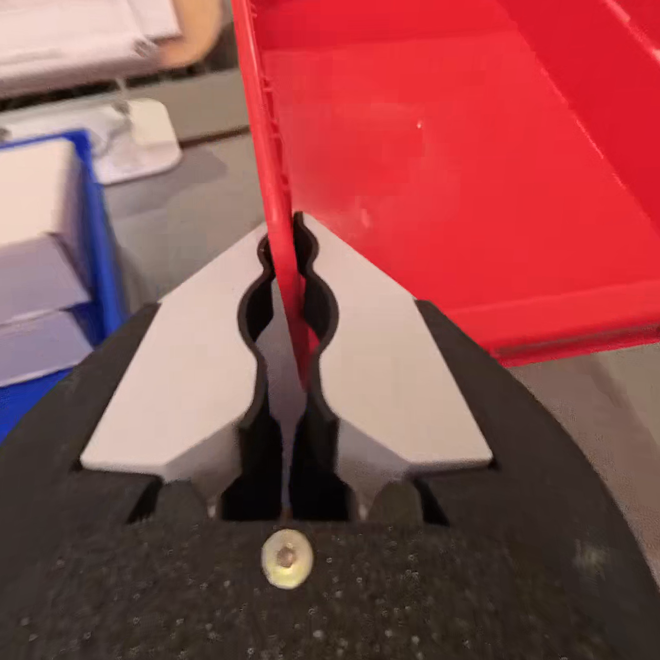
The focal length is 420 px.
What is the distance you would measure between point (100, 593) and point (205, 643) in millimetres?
13

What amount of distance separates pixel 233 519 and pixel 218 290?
182 millimetres

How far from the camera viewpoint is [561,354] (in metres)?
0.180

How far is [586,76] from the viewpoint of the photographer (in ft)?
0.787

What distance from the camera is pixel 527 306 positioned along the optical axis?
14.4 centimetres

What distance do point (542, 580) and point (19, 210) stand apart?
10.50 inches

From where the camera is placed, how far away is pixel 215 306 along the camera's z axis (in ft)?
0.305

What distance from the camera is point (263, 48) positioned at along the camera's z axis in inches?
9.87

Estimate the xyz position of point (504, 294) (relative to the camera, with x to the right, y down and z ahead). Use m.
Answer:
(0.081, -0.021, 0.210)

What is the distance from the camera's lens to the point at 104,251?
211 mm

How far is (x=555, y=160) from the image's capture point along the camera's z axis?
24.0 centimetres

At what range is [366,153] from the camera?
0.758 ft

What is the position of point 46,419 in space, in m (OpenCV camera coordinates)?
(-0.047, 0.014, 0.069)

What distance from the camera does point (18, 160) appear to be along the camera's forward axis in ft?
0.775

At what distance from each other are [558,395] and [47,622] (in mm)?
299

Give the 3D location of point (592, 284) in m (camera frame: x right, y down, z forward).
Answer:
(0.123, -0.026, 0.213)
